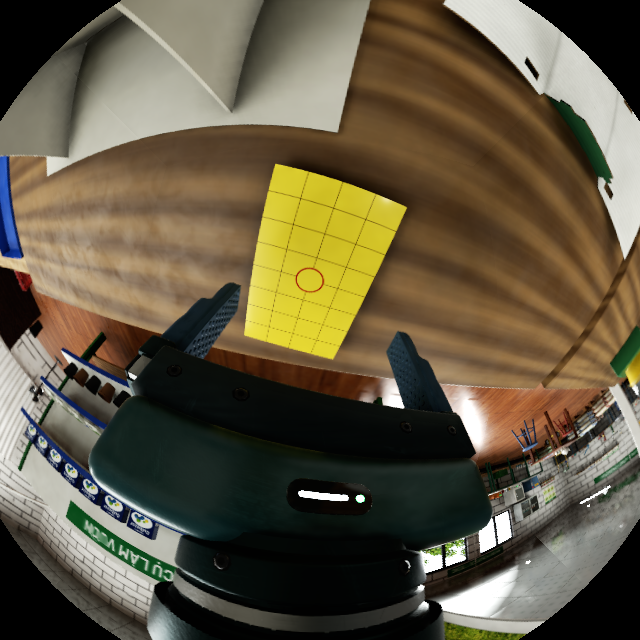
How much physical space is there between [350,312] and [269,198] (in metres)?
0.121

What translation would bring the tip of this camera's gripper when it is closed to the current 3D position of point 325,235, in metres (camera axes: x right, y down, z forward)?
(0.005, -0.065, 0.012)

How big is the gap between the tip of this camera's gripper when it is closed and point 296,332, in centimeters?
7.8

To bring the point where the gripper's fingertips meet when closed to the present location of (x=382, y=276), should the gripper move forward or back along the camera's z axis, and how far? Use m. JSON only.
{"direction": "forward", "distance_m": 0.044}

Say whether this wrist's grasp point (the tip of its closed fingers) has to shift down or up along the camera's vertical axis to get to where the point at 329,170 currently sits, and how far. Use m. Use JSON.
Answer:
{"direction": "up", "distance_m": 0.112}

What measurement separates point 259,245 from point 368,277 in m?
0.093

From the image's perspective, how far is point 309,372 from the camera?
1.630 meters

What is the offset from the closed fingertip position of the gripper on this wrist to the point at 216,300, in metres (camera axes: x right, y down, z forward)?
(-0.055, -0.011, -0.038)

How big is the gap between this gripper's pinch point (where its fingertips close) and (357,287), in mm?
57

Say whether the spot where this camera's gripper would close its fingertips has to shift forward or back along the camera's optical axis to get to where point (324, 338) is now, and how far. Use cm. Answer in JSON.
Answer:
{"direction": "forward", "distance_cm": 7.6}

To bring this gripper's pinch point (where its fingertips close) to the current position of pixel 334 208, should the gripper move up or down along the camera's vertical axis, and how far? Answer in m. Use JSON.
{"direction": "up", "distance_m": 0.081}

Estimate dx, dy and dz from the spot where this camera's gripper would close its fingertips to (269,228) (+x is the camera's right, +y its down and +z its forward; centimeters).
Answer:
(-3.8, -7.1, 1.0)

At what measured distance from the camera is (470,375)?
0.912 feet

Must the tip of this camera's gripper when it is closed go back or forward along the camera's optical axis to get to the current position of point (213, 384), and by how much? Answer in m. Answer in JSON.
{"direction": "back", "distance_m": 0.097}

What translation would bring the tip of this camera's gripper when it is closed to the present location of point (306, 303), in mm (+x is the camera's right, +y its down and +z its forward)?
(-11, -15, 51)

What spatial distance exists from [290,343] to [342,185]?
160 mm

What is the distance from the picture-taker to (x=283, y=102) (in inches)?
4.27

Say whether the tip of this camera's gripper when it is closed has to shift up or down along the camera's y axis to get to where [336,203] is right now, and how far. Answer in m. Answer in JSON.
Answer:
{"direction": "up", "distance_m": 0.084}

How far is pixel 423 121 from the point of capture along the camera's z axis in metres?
0.111

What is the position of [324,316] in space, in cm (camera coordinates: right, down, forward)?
(0.4, -0.3, 21.2)
